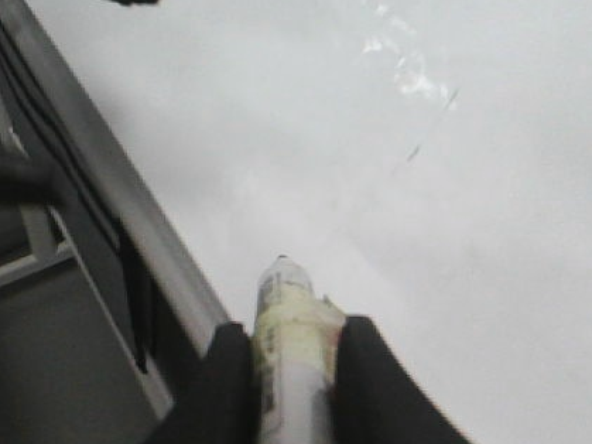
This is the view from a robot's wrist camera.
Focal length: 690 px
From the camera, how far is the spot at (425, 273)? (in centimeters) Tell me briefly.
The spot at (425, 273) sits 23.4 cm from the camera.
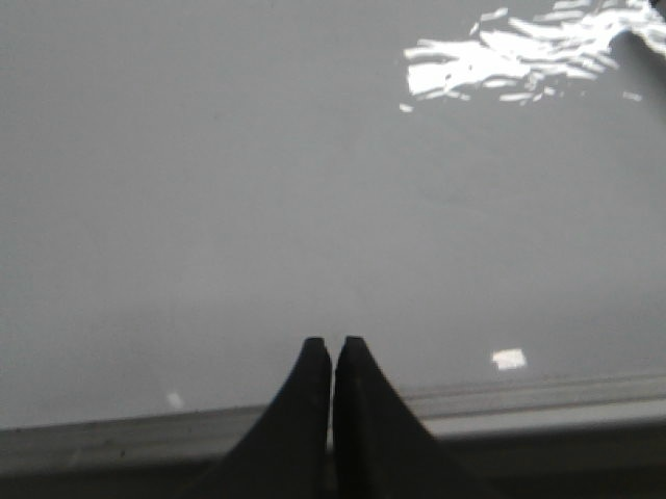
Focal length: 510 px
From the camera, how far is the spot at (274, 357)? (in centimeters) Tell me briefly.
The spot at (274, 357) sits 20.6 cm from the camera.
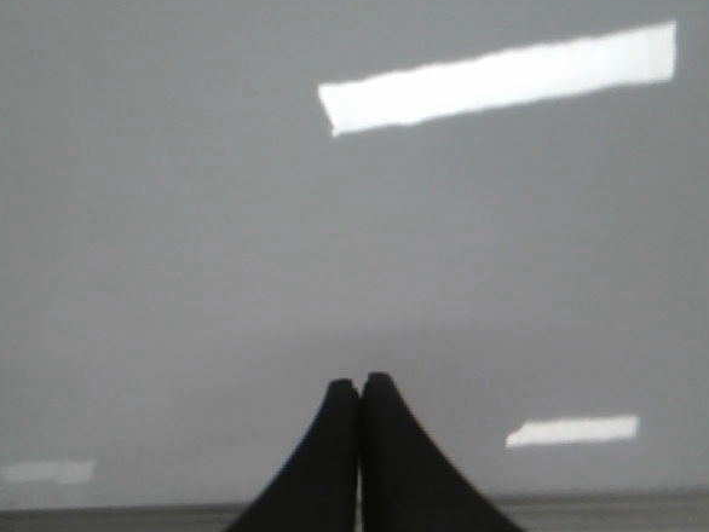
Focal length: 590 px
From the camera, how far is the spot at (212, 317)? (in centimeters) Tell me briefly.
The spot at (212, 317) sits 23.2 cm from the camera.
